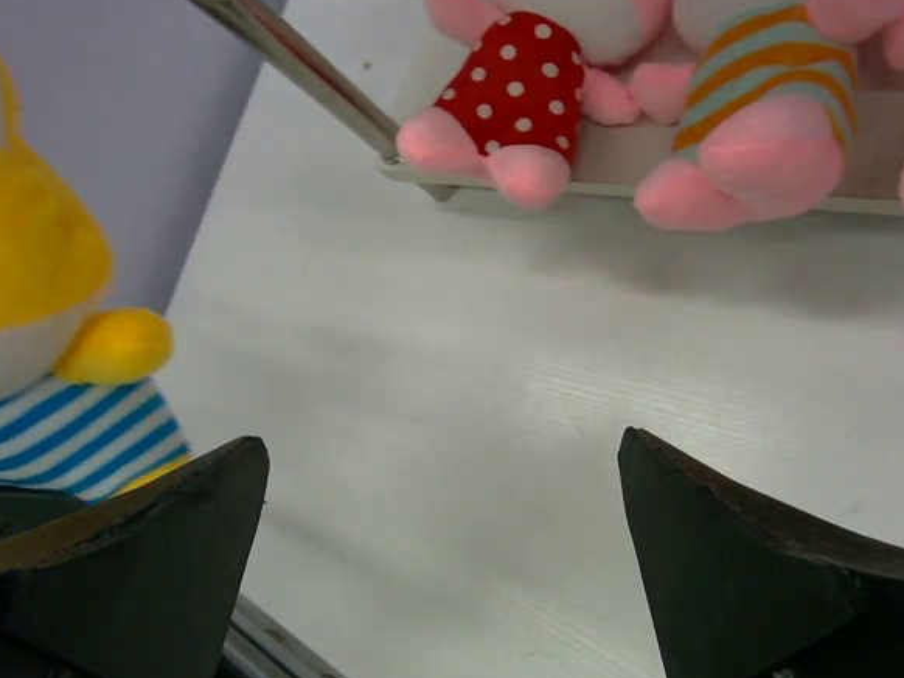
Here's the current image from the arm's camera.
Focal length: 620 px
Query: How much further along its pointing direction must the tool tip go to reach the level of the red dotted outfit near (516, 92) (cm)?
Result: 24.1 centimetres
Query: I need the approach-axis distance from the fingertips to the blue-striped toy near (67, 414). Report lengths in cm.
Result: 4.9 centimetres
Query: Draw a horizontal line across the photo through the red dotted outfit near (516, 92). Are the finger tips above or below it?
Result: below
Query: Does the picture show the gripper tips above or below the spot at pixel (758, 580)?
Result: above
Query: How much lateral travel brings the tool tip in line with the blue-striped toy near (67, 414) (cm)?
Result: left 13.9 centimetres
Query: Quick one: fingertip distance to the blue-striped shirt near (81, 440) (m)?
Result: 0.159 metres
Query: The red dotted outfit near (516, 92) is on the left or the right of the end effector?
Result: right
